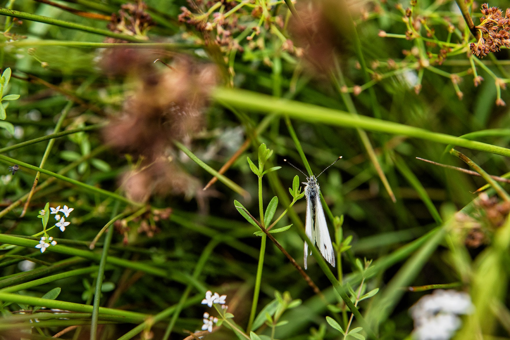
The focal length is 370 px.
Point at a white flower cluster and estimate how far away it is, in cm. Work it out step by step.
Pixel: (58, 224)
Opposite edges: (41, 252), (65, 205)
Apparent size = √((65 − 41)² + (252 − 205)²) = 53 px
Physical size ≈ 1.4 cm
Depth = focal length × physical size ÷ apparent size = 370 × 1.4 ÷ 53 = 9.8 cm
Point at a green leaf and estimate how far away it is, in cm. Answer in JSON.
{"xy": [273, 230], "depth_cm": 9.2}
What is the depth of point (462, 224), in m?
0.073
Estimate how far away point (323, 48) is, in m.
0.118
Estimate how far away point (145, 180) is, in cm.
13.1
